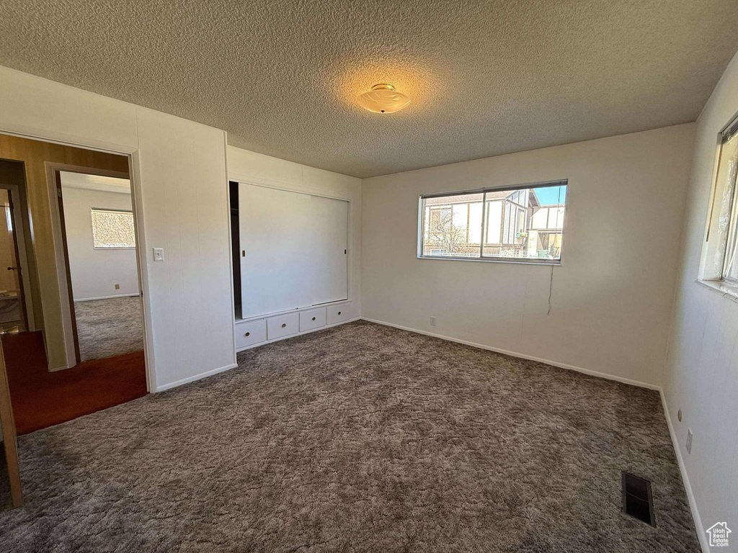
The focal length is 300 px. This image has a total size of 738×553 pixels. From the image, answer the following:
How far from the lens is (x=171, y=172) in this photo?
8.78 feet

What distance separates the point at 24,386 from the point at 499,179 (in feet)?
17.9

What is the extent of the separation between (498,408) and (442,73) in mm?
2568

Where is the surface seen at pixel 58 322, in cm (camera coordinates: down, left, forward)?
(49, 329, 315)

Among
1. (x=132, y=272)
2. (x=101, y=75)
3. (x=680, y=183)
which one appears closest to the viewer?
(x=101, y=75)

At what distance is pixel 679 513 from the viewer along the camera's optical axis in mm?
1530

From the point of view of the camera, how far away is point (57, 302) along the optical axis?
3135 mm

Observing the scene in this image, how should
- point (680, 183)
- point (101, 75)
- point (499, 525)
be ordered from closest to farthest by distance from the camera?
point (499, 525) < point (101, 75) < point (680, 183)

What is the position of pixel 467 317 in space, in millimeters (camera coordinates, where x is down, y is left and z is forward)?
(569, -1351, 4082)

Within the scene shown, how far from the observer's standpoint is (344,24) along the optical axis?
4.90 feet

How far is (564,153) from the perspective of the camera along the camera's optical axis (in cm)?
322

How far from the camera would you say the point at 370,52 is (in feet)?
5.61

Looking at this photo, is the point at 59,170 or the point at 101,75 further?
the point at 59,170

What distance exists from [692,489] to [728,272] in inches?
47.4

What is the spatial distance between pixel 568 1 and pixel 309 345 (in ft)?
12.5

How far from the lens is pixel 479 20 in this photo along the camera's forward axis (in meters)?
1.45

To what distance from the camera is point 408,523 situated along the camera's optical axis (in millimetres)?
1469

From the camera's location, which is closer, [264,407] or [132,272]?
[264,407]

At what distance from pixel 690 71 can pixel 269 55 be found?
2545 mm

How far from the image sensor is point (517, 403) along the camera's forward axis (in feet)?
8.49

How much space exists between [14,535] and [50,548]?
9.2 inches

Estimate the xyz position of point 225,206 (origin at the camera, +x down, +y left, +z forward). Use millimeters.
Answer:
(-722, 1470, 3055)

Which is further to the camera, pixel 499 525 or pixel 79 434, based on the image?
pixel 79 434
